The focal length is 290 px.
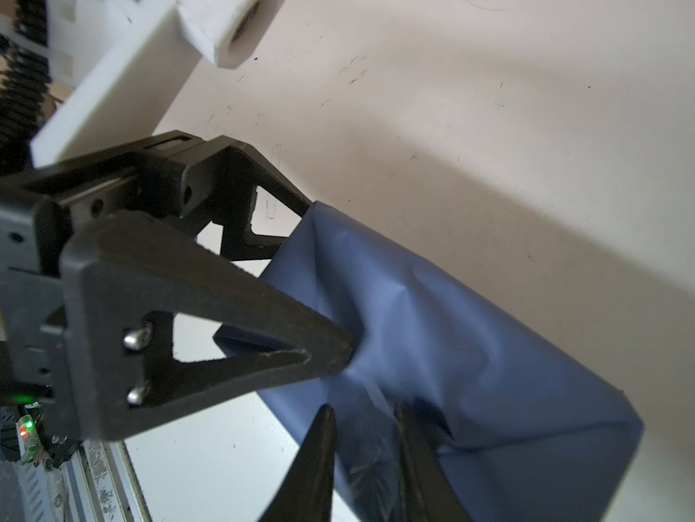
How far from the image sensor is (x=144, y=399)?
0.095 m

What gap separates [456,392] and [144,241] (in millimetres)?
97

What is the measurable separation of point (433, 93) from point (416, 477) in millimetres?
302

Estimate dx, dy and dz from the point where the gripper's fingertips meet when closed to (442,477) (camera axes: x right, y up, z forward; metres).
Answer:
(0.017, 0.001, -0.028)

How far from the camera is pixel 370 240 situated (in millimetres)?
120

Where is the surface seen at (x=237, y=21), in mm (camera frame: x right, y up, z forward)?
(-35, 72, 94)

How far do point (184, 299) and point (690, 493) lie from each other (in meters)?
0.264

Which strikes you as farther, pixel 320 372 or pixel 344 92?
pixel 344 92

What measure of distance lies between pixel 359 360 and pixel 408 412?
2.4 centimetres

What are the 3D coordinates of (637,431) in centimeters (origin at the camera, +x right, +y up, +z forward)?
(8.5, -4.7, 8.1)

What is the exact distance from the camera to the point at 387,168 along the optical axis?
0.278 metres

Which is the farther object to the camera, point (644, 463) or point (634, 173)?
point (634, 173)

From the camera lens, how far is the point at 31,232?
0.076 meters

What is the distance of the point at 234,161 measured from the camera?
0.160 metres

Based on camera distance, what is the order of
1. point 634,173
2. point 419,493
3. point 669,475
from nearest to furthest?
1. point 419,493
2. point 669,475
3. point 634,173

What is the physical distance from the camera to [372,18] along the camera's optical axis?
34.5 cm

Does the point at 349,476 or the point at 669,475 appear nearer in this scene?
the point at 349,476

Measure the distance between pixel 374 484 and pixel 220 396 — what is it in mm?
57

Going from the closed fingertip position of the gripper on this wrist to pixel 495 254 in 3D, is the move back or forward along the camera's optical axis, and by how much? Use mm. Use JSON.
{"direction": "forward", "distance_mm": 124}

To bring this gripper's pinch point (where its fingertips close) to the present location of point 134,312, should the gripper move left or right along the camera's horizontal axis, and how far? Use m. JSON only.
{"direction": "left", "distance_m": 0.059}

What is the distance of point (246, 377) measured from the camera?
10.3 cm

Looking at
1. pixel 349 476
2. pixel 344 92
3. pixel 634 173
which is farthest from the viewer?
pixel 344 92

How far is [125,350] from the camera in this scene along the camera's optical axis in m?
0.085

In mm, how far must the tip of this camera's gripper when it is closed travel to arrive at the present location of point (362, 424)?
4

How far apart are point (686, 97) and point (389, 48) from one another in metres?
0.262

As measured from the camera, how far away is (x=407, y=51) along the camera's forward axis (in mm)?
310

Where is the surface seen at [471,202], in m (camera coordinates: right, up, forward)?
(0.105, 0.046, 0.237)
